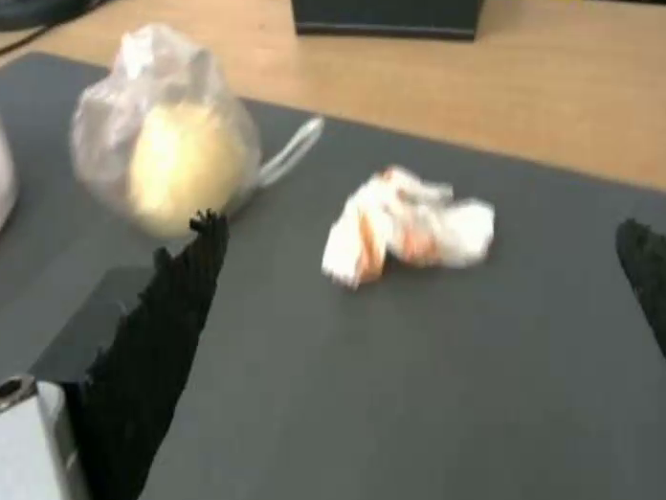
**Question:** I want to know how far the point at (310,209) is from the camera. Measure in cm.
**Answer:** 32.6

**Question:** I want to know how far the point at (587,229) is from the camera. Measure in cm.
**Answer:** 27.5

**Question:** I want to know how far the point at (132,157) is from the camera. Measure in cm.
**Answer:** 29.6

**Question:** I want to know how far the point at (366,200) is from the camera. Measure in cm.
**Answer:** 29.1

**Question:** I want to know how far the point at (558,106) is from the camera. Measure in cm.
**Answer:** 36.7

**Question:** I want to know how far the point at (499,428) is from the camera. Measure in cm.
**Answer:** 21.1

